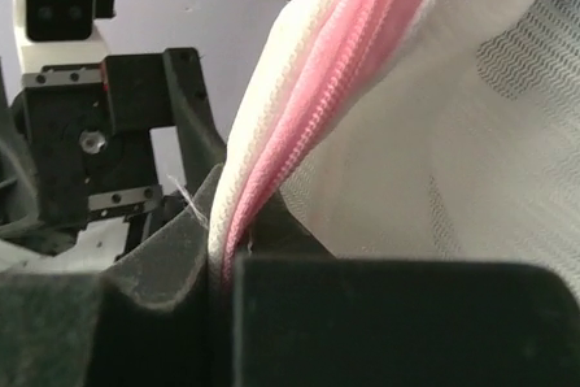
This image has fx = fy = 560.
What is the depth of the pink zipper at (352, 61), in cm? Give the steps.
Real span ≈ 1.2 cm
Edges: (315, 39), (374, 74)
Span in the image = sqrt((374 - 315)^2 + (74 - 39)^2) = 69 px
Distance = focal length * real span / span in the image = 560 * 1.2 / 69 = 9.7 cm
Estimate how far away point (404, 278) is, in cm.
3.3
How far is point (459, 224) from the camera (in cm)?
17.7
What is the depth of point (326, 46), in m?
0.10
